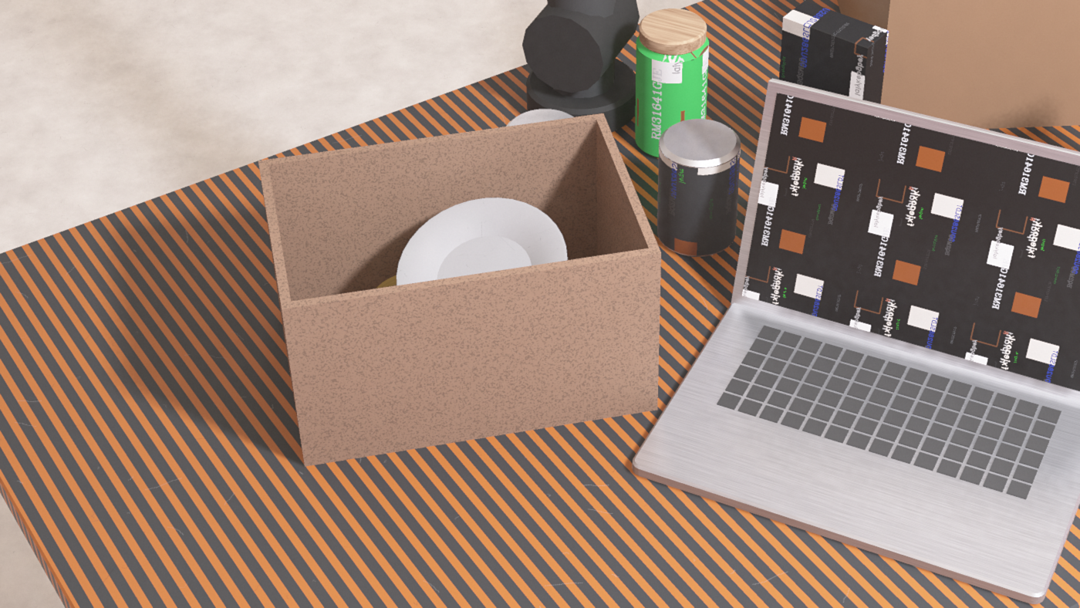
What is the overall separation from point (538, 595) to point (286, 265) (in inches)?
15.93

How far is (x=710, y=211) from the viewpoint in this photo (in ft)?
5.62

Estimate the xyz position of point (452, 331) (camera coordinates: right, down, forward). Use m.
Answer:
(-0.069, 0.022, 1.492)

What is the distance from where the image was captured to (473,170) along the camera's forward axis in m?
1.64

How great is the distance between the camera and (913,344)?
5.314 ft

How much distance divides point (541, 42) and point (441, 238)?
322 mm

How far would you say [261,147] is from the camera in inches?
117.14

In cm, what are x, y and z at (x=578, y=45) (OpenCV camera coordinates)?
(3.8, -25.2, 183.5)

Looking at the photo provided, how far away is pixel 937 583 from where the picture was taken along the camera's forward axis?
1.44 m

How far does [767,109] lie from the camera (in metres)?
1.61

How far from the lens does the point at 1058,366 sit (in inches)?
61.81

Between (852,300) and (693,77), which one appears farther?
(693,77)

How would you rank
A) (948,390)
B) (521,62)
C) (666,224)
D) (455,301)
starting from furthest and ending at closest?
1. (521,62)
2. (666,224)
3. (948,390)
4. (455,301)

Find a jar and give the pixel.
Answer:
[669, 74]

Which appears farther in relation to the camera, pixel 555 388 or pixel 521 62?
pixel 521 62

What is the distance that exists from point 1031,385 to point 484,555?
48.9 centimetres

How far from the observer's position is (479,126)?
6.304 feet

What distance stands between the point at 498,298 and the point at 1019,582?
0.45 meters
